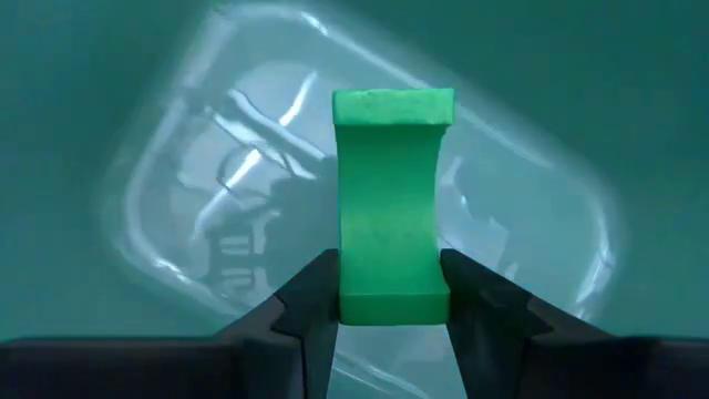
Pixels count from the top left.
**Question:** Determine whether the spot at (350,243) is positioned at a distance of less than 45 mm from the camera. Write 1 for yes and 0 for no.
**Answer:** 0

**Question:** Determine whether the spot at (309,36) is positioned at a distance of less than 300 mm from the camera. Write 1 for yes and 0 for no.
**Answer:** 1

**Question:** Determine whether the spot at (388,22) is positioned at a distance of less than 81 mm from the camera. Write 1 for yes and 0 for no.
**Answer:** 0

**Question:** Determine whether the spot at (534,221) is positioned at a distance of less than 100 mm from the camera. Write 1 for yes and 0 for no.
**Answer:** 0

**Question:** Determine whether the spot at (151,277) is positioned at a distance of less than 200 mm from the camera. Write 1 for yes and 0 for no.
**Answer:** 1

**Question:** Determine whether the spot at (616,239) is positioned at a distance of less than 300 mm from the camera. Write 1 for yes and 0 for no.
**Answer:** 1

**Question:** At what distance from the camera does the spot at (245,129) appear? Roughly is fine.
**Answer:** About 170 mm.

